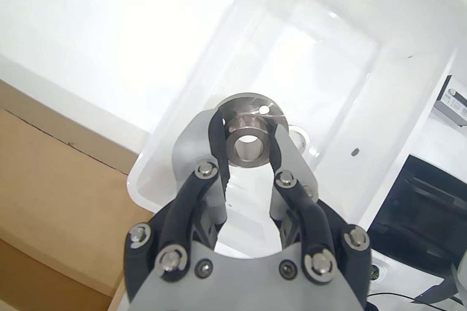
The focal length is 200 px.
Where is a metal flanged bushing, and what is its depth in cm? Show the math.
Position in the image: (250, 115)
Opposite edges: (249, 93), (262, 165)
Span in pixels = √((262 − 249)² + (165 − 93)²) = 73 px
Actual span ≈ 5.0 cm
Distance = focal length × actual span / span in pixels = 200 × 5.0 / 73 = 13.7 cm
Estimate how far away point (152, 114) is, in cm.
25.9
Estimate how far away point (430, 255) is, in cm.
59.4
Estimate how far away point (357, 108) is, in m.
0.278
